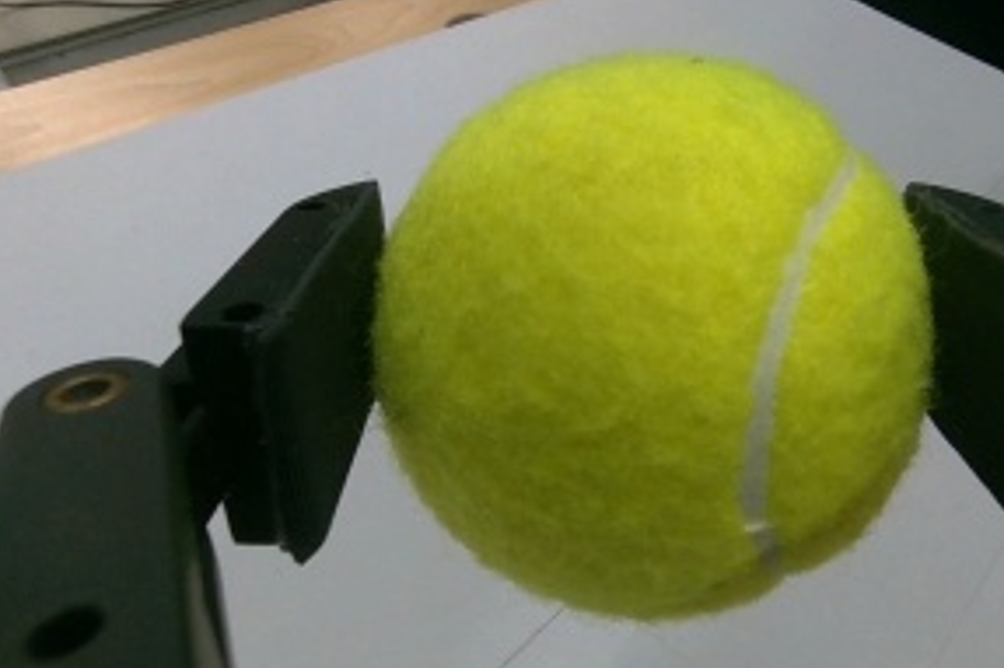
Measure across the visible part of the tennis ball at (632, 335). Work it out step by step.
Real size ≈ 6.6 cm
Endpoints: (376, 335), (928, 335)
Size in the image = 928 − 376 = 552 px
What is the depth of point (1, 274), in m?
0.292
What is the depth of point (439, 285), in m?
0.085
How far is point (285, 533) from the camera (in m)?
0.082
